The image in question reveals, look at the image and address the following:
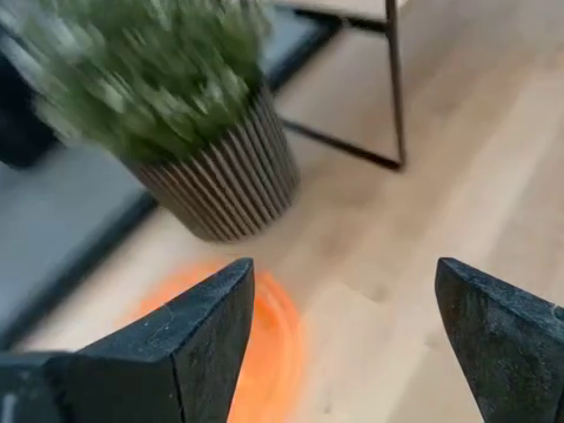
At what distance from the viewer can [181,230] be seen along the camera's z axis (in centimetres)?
38.9

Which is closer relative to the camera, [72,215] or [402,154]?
[402,154]

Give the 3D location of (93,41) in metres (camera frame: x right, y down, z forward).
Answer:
(-0.100, -0.091, 0.211)

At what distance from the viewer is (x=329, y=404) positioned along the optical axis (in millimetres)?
253

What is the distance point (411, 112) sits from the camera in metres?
0.39

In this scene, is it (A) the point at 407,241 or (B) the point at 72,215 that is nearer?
(A) the point at 407,241

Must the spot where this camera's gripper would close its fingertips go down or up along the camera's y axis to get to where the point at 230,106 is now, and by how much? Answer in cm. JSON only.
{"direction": "up", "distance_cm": 8.7}

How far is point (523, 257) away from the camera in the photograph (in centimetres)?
26.7

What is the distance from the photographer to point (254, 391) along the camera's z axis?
0.27 metres

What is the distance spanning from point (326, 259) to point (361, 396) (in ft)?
0.36

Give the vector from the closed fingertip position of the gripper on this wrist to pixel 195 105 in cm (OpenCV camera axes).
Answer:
(-7.1, -8.4, 12.7)

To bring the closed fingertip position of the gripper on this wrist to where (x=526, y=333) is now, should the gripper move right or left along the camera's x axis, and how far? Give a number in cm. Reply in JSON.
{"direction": "right", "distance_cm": 2.5}

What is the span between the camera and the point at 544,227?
0.902 feet

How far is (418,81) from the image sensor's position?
412 millimetres

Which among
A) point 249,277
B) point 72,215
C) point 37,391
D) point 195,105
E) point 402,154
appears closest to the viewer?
point 37,391

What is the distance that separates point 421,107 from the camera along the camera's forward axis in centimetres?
38.8

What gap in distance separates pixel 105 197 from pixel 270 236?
0.689ft

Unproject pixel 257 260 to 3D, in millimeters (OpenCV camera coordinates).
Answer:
(-21, 43, 340)

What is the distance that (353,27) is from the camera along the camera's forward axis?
262mm

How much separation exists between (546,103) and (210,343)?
0.40 metres

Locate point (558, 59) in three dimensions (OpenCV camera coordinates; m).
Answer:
(0.285, -0.157, 0.368)

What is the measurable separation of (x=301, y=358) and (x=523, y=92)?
329 millimetres

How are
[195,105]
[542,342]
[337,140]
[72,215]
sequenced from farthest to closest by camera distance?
[72,215] → [337,140] → [195,105] → [542,342]

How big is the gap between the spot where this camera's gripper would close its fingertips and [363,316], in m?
0.19

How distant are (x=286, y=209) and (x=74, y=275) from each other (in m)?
0.21

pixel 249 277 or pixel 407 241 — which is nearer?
pixel 249 277

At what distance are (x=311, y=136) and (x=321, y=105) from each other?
0.05 metres
